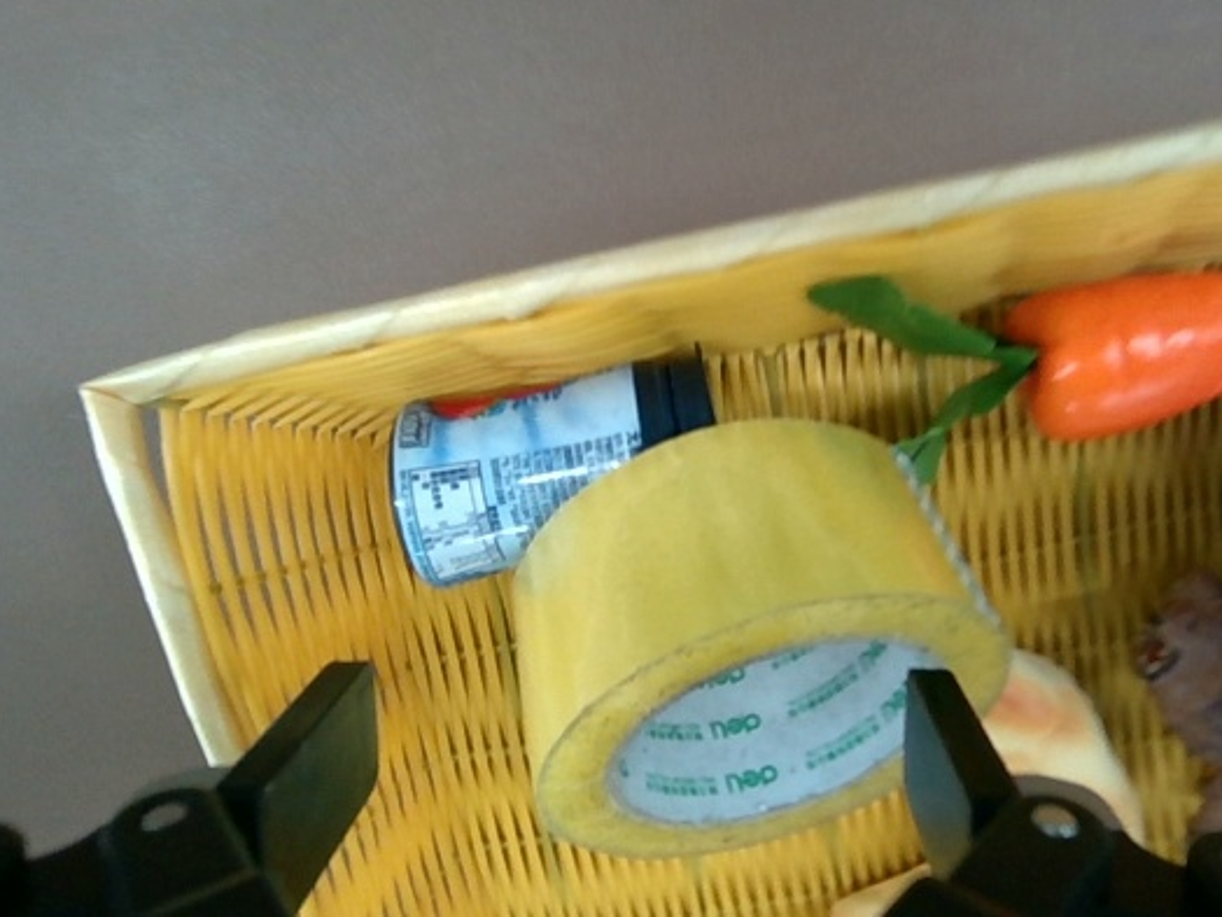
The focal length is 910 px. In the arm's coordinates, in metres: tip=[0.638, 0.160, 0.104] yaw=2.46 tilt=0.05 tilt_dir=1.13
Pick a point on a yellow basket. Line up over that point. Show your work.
Yellow basket: pixel (264, 544)
Spot straight below the gripper: (650, 667)
Gap right in the picture ≈ -0.093 m
Gap up in the picture ≈ 0.008 m
Picture right, in the arm's axes = (cos(yaw), sin(yaw)) = (cos(2.46), sin(2.46)) = (-0.777, 0.630)
Picture up, in the arm's axes = (-sin(yaw), cos(yaw)) = (-0.630, -0.777)
Move = gap right × picture right + gap up × picture up = -0.093 × (-0.777, 0.630) + 0.008 × (-0.630, -0.777) = (0.067, -0.065) m
New position = tip + move = (0.638, 0.160) + (0.067, -0.065) = (0.705, 0.095) m
Distance to move = √(0.067² + (-0.065)²) = 0.093 m
Lined up to begin with (within 0.02 m)? 0.093 ≥ 0.02, so no
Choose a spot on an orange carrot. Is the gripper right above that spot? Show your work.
Orange carrot: pixel (1139, 346)
Spot straight below the gripper: (650, 667)
Gap right in the picture ≈ 0.120 m
Gap up in the picture ≈ 0.051 m
Picture right, in the arm's axes = (cos(yaw), sin(yaw)) = (cos(2.46), sin(2.46)) = (-0.777, 0.630)
Picture up, in the arm's axes = (-sin(yaw), cos(yaw)) = (-0.630, -0.777)
Move = gap right × picture right + gap up × picture up = 0.120 × (-0.777, 0.630) + 0.051 × (-0.630, -0.777) = (-0.125, 0.036) m
New position = tip + move = (0.638, 0.160) + (-0.125, 0.036) = (0.513, 0.196) m
Distance to move = √((-0.125)² + 0.036²) = 0.130 m
Lined up (within 0.02 m)? 0.130 ≥ 0.02, so no
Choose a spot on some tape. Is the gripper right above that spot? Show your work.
Tape: pixel (731, 603)
Spot straight below the gripper: (650, 667)
Gap right in the picture ≈ 0.016 m
Gap up in the picture ≈ 0.012 m
Picture right, in the arm's axes = (cos(yaw), sin(yaw)) = (cos(2.46), sin(2.46)) = (-0.777, 0.630)
Picture up, in the arm's axes = (-sin(yaw), cos(yaw)) = (-0.630, -0.777)
Move = gap right × picture right + gap up × picture up = 0.016 × (-0.777, 0.630) + 0.012 × (-0.630, -0.777) = (-0.020, 0.001) m
New position = tip + move = (0.638, 0.160) + (-0.020, 0.001) = (0.618, 0.161) m
Distance to move = √((-0.020)² + 0.001²) = 0.02002 m
Lined up (within 0.02 m)? 0.02002 ≥ 0.02, so no
